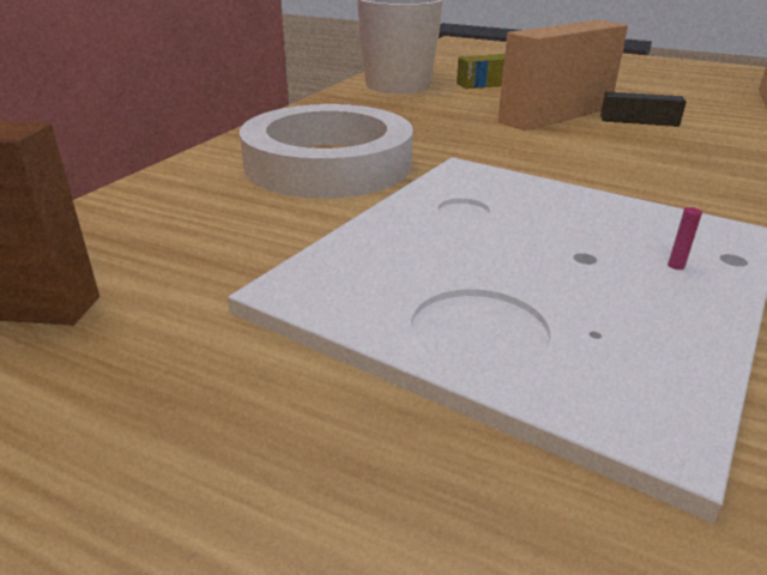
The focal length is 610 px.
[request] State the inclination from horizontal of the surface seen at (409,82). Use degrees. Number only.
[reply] 83
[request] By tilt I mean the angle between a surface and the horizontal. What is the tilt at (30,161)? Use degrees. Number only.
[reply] 90
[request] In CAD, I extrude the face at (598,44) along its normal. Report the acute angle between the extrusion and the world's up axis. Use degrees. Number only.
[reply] 90
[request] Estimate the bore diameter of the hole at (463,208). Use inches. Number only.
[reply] 1.1
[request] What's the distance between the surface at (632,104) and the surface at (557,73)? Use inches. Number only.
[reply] 2.6
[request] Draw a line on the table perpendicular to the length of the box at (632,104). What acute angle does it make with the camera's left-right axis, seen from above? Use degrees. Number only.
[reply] 78
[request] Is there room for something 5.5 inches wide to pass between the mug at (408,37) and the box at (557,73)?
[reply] No.
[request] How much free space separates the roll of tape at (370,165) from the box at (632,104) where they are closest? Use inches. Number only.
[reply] 6.9
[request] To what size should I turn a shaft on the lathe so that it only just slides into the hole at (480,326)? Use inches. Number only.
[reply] 2.1
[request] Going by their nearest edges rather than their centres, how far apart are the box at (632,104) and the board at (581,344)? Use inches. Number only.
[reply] 6.2
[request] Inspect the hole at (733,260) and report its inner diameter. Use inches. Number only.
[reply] 0.5
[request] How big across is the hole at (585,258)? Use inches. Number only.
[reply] 0.4
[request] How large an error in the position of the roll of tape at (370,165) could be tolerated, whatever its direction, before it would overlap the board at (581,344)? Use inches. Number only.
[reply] 0.6
